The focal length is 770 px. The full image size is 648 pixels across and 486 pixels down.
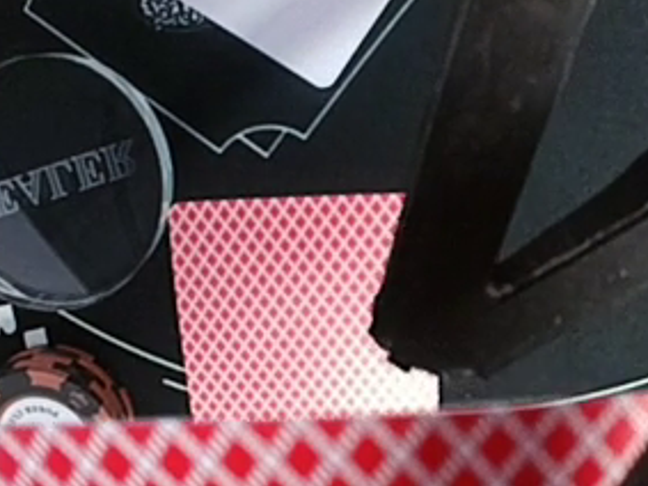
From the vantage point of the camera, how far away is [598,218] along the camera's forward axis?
0.091 m

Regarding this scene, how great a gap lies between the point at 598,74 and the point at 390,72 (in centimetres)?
4.9

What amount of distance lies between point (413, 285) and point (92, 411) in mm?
115

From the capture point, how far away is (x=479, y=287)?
90 mm

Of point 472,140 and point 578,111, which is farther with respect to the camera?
point 578,111

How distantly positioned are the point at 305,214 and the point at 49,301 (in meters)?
0.066

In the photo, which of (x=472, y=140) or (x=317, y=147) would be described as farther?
(x=317, y=147)

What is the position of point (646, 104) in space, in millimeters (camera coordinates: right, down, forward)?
(76, -34, 171)

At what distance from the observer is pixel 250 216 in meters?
0.180

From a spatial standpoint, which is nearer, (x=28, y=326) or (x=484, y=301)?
(x=484, y=301)

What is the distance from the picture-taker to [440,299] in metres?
0.091

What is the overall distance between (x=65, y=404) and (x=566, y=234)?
131 millimetres

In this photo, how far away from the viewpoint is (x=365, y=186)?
7.02 inches

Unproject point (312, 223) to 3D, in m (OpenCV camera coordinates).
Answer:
(-0.003, -0.005, 0.181)

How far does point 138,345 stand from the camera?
191mm

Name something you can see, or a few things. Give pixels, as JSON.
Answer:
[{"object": "clear dealer button", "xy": [51, 177]}]

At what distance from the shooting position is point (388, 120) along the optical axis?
17.4 centimetres

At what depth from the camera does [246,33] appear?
169 mm
